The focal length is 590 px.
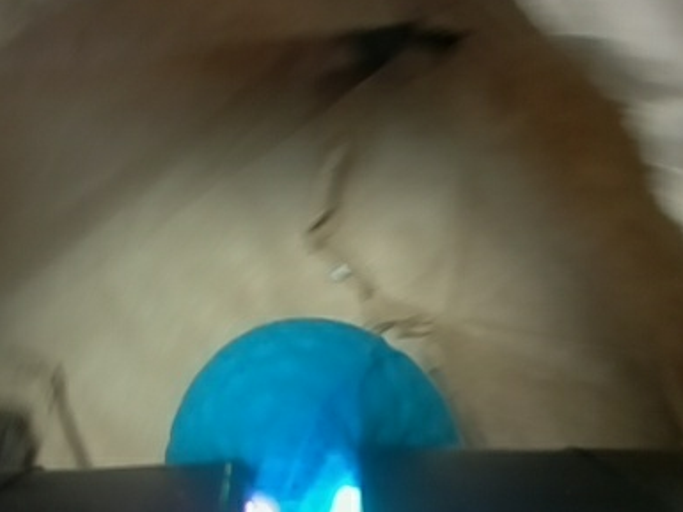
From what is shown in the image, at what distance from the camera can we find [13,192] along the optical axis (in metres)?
0.162

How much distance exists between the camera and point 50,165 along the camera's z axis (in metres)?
0.165

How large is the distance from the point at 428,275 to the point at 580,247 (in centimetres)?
4.7

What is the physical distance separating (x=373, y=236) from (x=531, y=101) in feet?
0.201

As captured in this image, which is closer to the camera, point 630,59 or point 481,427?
point 630,59

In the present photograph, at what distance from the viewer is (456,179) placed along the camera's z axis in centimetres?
18.9

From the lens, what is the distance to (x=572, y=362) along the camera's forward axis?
0.178m

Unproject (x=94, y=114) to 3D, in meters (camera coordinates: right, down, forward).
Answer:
(-0.071, -0.042, 0.165)

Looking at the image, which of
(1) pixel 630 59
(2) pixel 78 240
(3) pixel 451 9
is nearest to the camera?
(1) pixel 630 59

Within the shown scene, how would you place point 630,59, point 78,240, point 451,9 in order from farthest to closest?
point 78,240
point 451,9
point 630,59

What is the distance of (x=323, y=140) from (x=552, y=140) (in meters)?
0.069

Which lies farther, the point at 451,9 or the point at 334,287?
the point at 334,287

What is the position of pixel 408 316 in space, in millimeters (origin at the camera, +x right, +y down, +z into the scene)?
(21, 18, 181)

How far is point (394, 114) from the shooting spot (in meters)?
0.190

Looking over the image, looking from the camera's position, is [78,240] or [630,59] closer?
[630,59]

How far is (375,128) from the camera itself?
0.622 feet

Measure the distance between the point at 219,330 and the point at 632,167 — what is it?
0.424 feet

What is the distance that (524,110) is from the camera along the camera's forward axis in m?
0.183

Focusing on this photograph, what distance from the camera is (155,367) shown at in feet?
0.570

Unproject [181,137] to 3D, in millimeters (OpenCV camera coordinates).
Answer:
(-50, -38, 183)

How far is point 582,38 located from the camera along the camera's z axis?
7.8 cm

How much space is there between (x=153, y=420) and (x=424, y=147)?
120 millimetres
